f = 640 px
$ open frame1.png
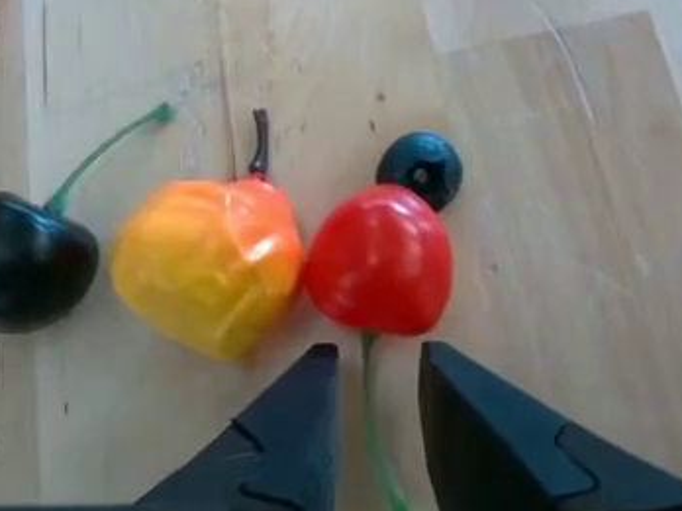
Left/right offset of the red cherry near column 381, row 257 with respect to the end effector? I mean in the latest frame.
3 millimetres to the left
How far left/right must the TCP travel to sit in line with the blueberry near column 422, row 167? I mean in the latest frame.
6 millimetres to the right
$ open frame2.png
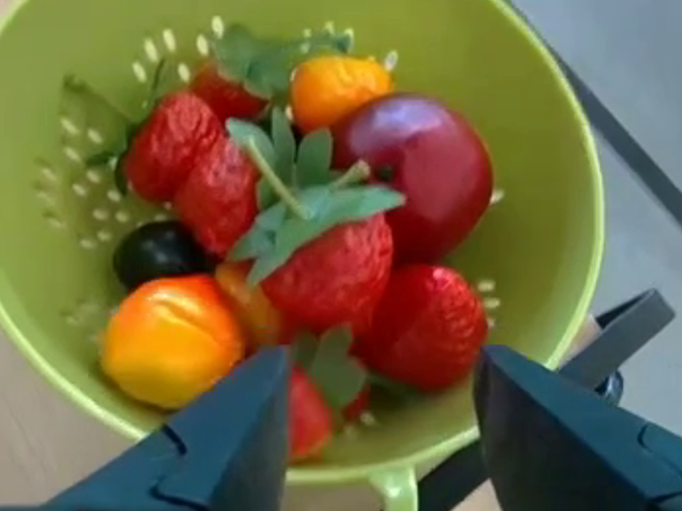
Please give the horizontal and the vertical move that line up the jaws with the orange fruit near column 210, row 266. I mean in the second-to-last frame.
28 millimetres to the left, 22 millimetres up
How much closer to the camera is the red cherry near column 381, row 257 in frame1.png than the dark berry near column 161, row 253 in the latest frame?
69 millimetres
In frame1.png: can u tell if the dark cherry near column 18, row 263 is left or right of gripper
left
